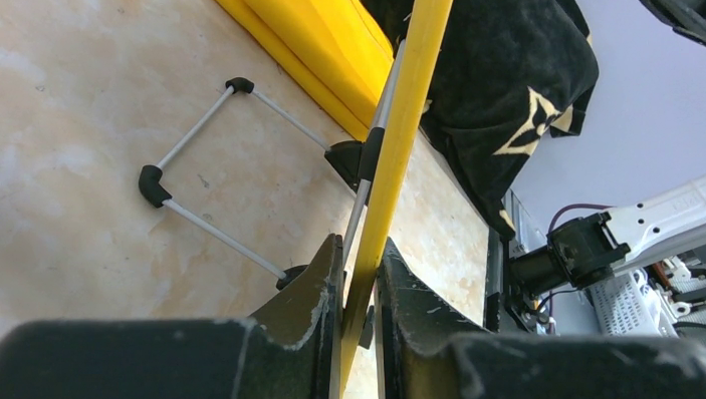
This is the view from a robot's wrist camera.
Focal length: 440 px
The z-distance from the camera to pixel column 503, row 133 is 630 millimetres.
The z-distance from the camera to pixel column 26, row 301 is 179 millimetres.
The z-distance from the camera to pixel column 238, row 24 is 406 millimetres.
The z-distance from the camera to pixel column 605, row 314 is 928 millimetres.
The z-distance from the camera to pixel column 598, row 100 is 797 millimetres.
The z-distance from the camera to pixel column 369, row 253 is 119 millimetres.
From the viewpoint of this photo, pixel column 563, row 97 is 661 millimetres away.
